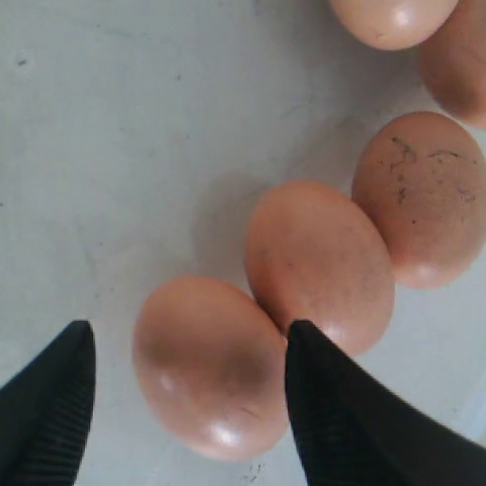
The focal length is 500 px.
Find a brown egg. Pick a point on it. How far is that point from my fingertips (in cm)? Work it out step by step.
Where the fingertips would meet: at (196, 354), depth: about 12.0 cm
Brown egg: at (318, 267), depth: about 13.7 cm
Ahead = object depth - fingertip depth = 13.7 - 12.0 = 1.7 cm
Right of the fingertips: about 3.3 cm
Down from the fingertips: about -1.9 cm
Total distance = sqrt(ahead^2 + right^2 + down^2) = sqrt(1.7^2 + 3.3^2 + (-1.9)^2) = 4.2 cm
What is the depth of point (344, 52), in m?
0.183
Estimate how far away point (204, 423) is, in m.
0.126
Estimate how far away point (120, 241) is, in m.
0.159
